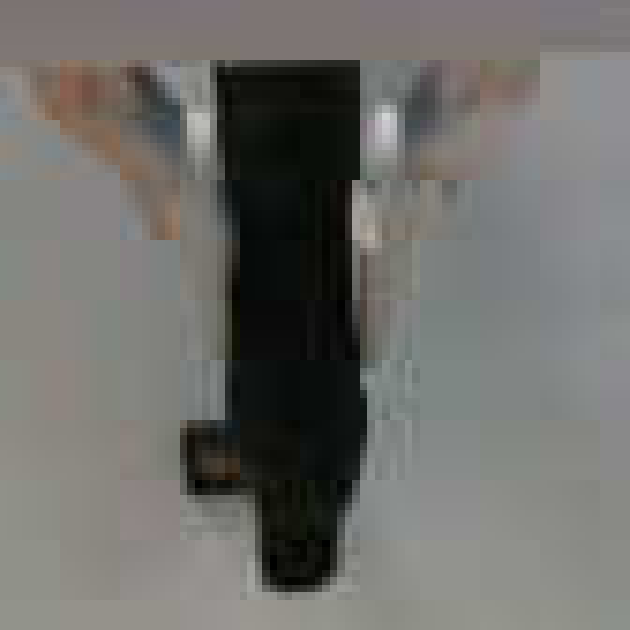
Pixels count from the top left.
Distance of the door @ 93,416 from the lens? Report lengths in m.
0.335
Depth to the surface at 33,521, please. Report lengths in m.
0.329
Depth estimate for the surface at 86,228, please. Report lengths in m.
0.345
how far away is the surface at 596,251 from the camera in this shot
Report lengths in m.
0.372
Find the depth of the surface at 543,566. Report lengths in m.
0.354
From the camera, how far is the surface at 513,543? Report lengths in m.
0.353
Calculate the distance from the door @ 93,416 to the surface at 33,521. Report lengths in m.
0.048
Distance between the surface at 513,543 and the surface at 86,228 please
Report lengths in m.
0.234
